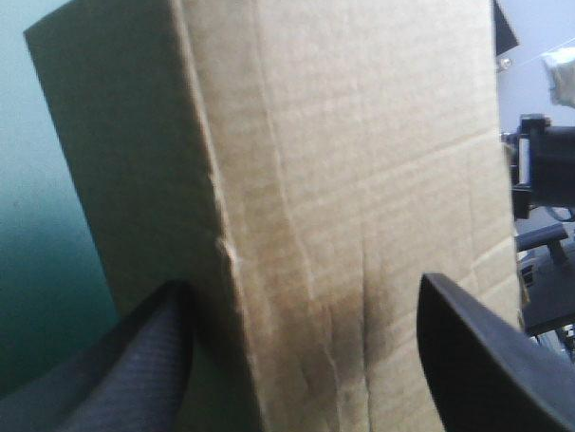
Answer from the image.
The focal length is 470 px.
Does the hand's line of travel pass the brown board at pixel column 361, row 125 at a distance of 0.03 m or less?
No
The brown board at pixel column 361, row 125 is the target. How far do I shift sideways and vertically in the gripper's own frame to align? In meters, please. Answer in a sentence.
It's 0.015 m to the right and 0.043 m up.
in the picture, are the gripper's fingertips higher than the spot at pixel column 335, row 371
Yes.
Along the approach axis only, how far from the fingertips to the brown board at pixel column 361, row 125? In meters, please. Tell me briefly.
0.021 m or so.
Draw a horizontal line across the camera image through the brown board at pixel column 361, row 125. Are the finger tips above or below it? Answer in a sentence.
The finger tips appear below the brown board at pixel column 361, row 125 in the camera image.
